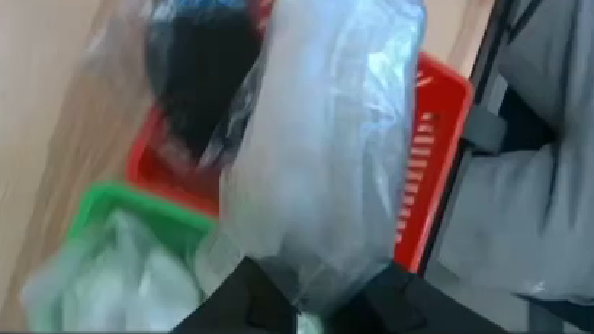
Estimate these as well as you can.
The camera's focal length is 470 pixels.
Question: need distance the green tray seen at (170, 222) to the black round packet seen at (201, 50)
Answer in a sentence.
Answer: The direct distance between the green tray seen at (170, 222) and the black round packet seen at (201, 50) works out to 0.076 metres.

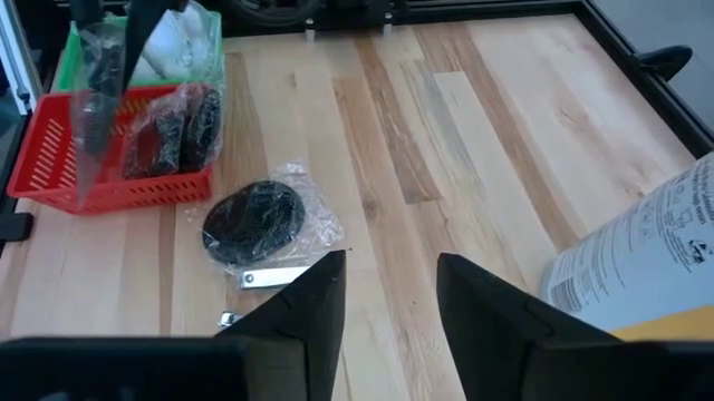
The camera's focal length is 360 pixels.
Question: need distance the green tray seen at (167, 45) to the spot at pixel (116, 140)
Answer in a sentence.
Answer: The direct distance between the green tray seen at (167, 45) and the spot at pixel (116, 140) works out to 0.114 metres.

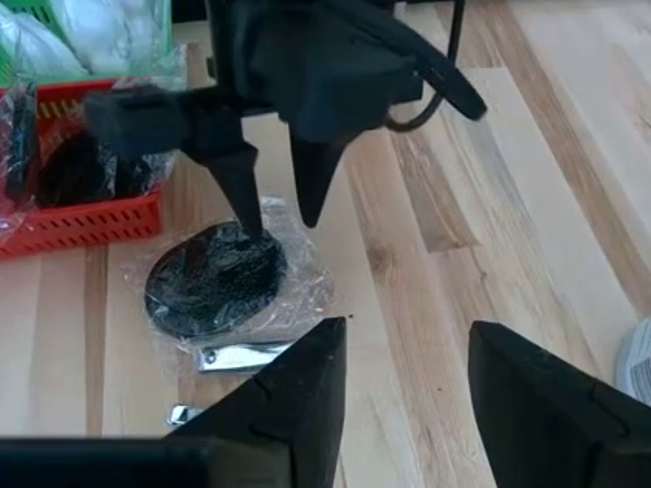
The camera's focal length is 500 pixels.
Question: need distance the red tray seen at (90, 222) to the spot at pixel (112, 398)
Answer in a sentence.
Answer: The direct distance between the red tray seen at (90, 222) and the spot at pixel (112, 398) works out to 0.110 metres.

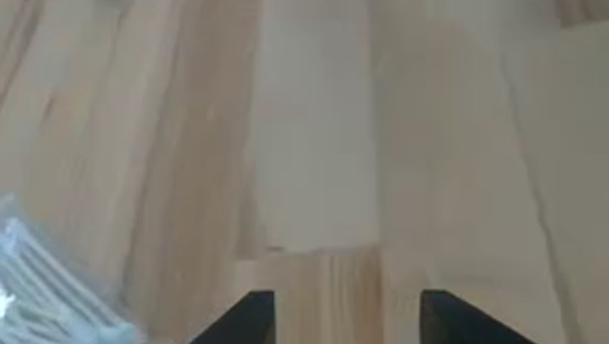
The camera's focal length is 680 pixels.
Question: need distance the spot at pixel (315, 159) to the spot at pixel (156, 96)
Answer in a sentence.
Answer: The direct distance between the spot at pixel (315, 159) and the spot at pixel (156, 96) works out to 0.078 metres.

